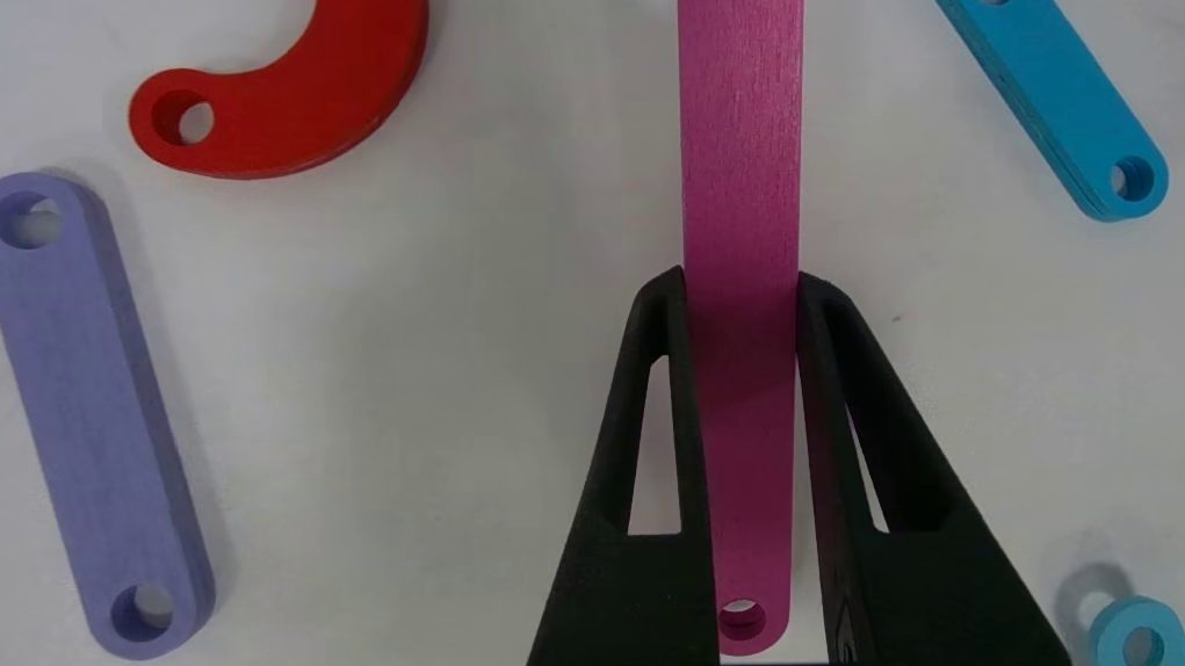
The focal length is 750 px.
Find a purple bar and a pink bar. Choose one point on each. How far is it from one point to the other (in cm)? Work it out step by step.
Purple bar: at (87, 414), depth ~ 13.0 cm
Pink bar: at (739, 91), depth ~ 11.1 cm
Difference across the image ~ 12.4 cm
Depth difference = 13.0 - 11.1 = 1.9 cm
Straight-line distance = sqrt(difference across the image**2 + depth difference**2) = sqrt(12.4**2 + 1.9**2) = 12.5 cm
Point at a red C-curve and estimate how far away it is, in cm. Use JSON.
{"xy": [303, 66], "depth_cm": 13.4}
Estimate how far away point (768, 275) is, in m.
0.119
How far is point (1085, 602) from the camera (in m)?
0.158
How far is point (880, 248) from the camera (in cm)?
15.5
